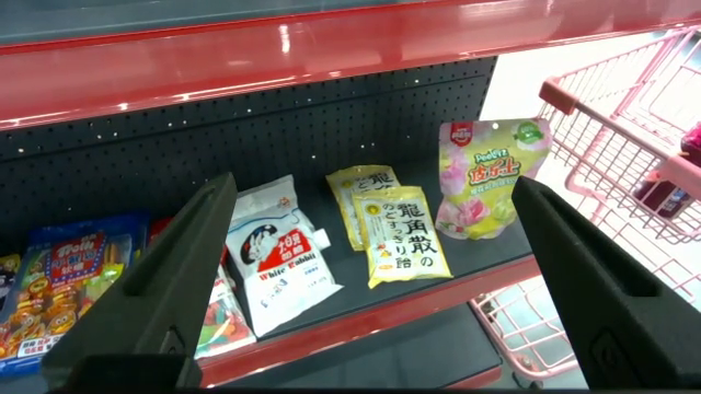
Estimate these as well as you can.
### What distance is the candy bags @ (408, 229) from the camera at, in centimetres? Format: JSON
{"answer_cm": 60.3}

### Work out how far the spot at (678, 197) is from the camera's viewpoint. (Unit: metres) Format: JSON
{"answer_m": 0.481}

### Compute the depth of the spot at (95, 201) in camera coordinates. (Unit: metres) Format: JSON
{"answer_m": 0.590}

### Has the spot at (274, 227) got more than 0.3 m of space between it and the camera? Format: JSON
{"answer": true}

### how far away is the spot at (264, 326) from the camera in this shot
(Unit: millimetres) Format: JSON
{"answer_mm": 504}

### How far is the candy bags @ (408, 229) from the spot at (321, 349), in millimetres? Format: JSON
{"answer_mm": 234}

